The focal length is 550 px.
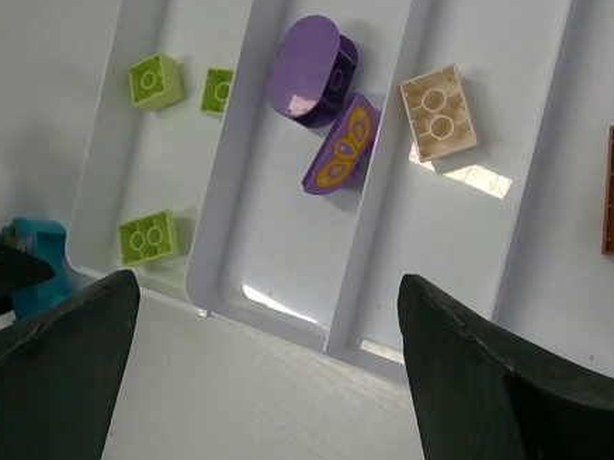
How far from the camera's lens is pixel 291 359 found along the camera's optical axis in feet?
1.17

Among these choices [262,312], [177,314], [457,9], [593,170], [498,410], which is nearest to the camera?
[498,410]

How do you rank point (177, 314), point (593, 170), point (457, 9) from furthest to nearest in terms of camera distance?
1. point (177, 314)
2. point (457, 9)
3. point (593, 170)

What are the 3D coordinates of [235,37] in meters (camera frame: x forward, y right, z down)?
(0.391, -0.052, -0.139)

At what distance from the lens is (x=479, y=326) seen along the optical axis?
10.7 centimetres

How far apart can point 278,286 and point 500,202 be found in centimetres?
14.5

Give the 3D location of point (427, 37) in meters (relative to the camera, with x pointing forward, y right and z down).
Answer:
(0.327, 0.071, -0.115)

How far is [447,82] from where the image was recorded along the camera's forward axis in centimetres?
30.4

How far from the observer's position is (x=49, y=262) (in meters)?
0.44

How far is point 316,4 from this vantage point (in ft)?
1.19

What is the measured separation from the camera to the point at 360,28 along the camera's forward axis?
347mm

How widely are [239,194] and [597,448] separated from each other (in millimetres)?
334

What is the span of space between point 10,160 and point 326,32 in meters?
0.34

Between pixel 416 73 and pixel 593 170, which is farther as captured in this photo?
pixel 416 73

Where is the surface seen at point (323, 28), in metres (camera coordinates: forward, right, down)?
(0.323, 0.010, -0.119)

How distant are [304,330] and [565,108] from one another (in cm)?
19.5

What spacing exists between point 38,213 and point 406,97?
339mm

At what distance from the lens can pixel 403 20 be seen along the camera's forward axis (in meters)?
0.34

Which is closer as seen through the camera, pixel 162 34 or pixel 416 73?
pixel 416 73

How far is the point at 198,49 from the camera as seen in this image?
0.40m

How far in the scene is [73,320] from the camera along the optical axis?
107mm

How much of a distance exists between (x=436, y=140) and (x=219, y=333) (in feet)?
0.64

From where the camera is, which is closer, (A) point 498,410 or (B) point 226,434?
(A) point 498,410
